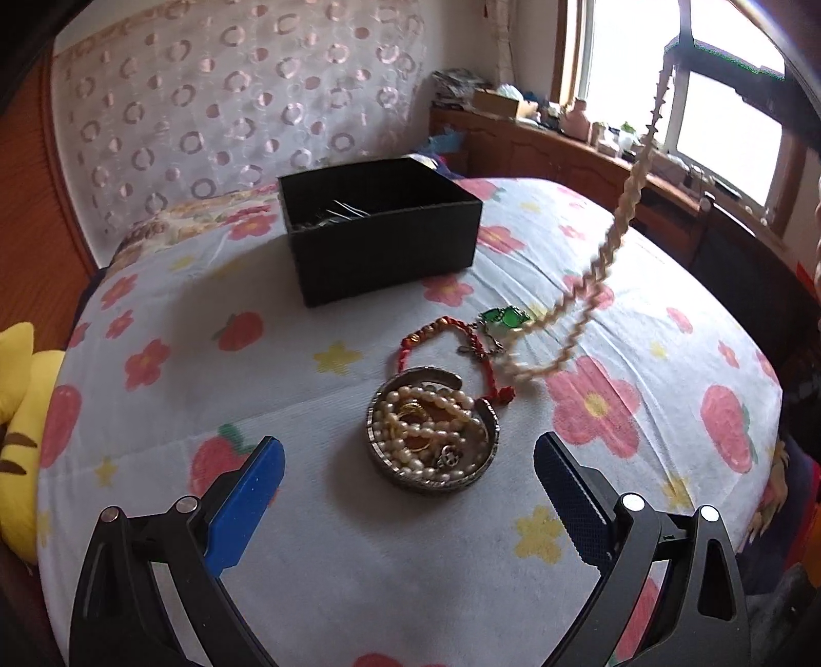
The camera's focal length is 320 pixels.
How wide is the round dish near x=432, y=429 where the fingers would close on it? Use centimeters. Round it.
roughly 6 centimeters

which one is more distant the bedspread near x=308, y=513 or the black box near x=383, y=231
Looks like the black box.

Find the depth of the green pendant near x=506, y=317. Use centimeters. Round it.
About 19 centimeters.

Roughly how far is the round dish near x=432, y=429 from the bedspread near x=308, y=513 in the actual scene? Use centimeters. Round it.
Best guess: 7 centimeters.

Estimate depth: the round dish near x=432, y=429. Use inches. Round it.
It's roughly 5 inches from the lens.

